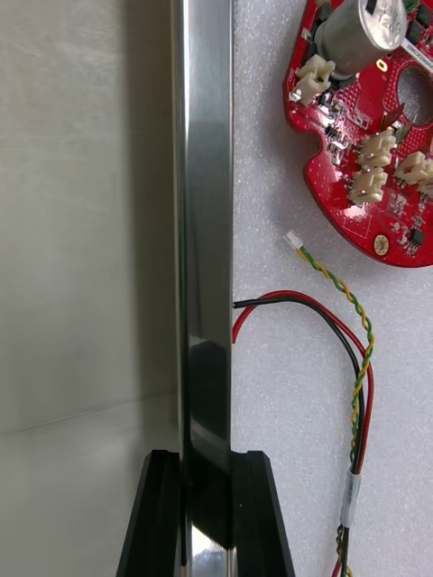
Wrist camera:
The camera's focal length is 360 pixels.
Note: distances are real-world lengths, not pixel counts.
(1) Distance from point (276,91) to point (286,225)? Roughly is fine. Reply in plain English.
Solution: Just about 0.04 m.
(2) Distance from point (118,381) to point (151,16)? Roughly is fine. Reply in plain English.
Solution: Just about 0.10 m.
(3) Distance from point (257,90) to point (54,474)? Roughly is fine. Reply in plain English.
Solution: Just about 0.13 m.
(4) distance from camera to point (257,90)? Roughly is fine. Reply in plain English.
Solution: Around 0.11 m.
